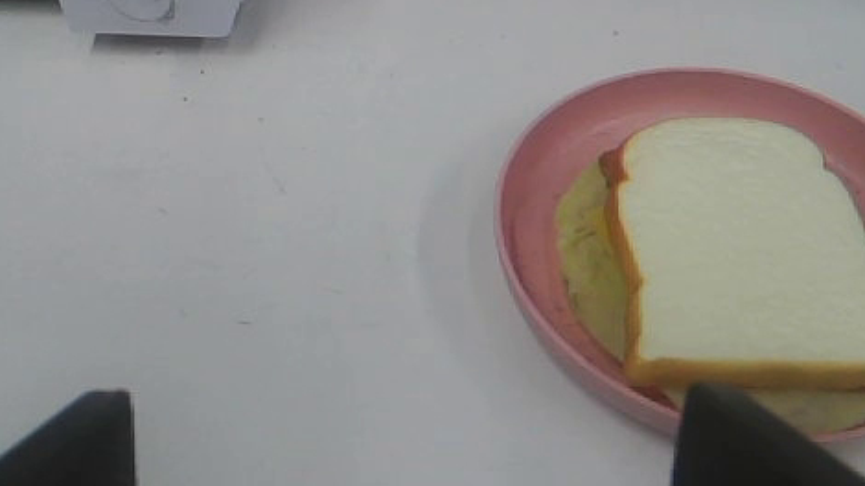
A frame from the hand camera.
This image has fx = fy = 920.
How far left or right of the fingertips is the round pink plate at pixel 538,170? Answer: 0.073 meters to the right
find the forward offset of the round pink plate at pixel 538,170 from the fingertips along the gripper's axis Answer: Approximately 0.329 meters
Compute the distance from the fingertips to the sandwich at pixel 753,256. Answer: Approximately 0.290 meters
